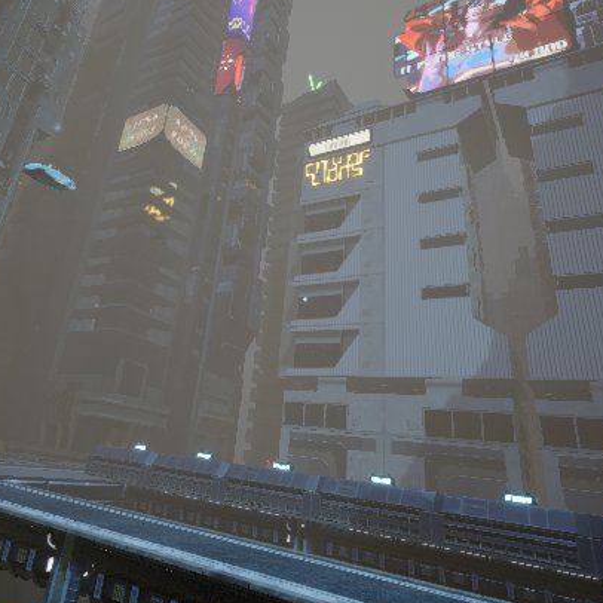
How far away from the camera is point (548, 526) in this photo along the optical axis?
72.9ft

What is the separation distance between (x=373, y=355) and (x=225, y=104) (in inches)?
1700

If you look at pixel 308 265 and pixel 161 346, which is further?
pixel 308 265

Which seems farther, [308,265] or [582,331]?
[308,265]

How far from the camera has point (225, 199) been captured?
216 ft

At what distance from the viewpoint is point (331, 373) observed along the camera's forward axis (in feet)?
186

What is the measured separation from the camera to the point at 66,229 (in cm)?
5691

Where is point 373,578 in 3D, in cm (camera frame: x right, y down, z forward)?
(172, 700, 1366)

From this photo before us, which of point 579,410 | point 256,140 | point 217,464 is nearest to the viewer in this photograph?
point 217,464

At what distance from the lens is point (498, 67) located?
58.5 metres

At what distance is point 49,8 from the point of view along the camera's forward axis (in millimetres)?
42829

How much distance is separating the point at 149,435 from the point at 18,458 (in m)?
14.4

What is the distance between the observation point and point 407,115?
62669 millimetres

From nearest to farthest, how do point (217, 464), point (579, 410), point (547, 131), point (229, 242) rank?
point (217, 464), point (579, 410), point (547, 131), point (229, 242)

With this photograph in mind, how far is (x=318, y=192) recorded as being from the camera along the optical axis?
65509 mm

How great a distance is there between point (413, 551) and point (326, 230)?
43.9m

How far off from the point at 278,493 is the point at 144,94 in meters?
58.6

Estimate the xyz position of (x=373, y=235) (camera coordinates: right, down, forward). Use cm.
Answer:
(860, -845, 5955)

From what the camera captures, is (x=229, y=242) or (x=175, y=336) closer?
(x=175, y=336)

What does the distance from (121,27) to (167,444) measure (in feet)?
204

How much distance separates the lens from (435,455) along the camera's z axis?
49.5m

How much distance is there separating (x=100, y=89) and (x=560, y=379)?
66692 mm

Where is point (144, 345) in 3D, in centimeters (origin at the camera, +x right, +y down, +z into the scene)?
(-1832, 490, 5440)
